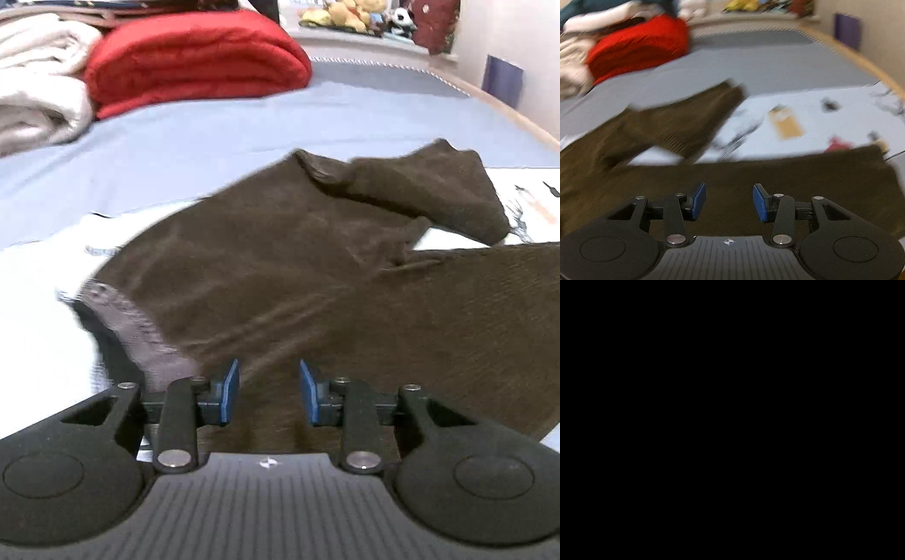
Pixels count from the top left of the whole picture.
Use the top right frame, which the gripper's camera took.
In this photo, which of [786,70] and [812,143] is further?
[786,70]

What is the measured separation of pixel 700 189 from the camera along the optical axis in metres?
0.113

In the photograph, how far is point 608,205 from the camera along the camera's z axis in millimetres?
291

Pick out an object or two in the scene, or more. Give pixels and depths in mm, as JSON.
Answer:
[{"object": "pants", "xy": [779, 188], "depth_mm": 309}]

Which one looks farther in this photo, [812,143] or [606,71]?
[606,71]

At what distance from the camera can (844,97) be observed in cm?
51.1

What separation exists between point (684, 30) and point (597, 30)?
555 mm

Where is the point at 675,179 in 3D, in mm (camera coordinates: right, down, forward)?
(-114, 78, 342)

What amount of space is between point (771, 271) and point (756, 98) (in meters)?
0.522

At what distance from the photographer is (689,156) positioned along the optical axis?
386 mm

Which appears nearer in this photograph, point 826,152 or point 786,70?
point 826,152

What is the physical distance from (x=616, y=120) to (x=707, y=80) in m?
0.358

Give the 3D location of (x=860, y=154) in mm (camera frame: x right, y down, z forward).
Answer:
(291, 31, 335)

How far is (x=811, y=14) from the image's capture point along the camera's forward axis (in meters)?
1.113

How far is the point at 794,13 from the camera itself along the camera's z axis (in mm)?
1159

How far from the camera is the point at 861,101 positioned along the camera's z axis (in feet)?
1.621

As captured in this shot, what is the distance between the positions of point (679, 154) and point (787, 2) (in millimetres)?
1560

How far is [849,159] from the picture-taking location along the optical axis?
0.330m
